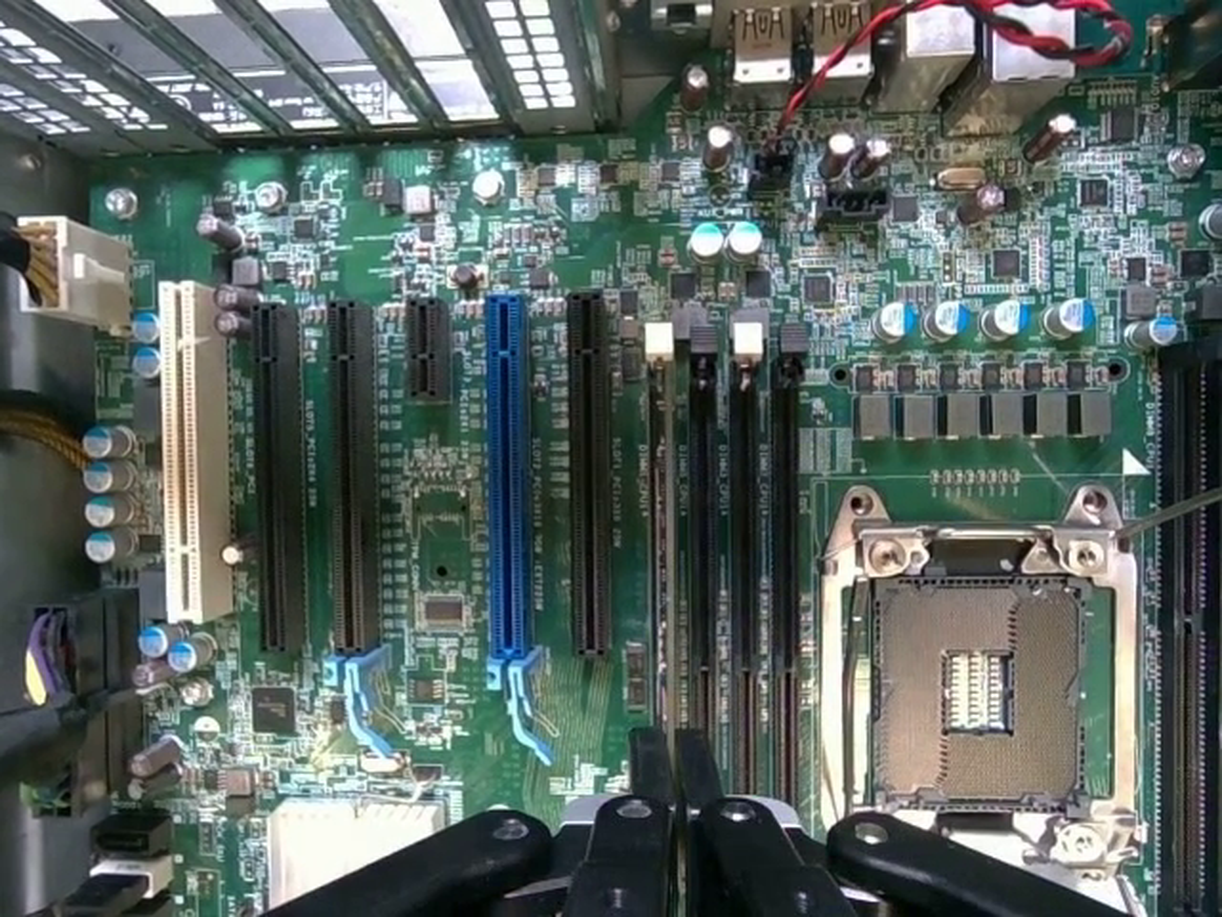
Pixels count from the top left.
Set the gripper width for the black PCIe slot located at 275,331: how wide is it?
0.5 inches
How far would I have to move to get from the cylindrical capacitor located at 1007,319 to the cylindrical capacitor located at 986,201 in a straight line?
1.1 inches
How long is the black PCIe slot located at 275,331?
3.5 inches
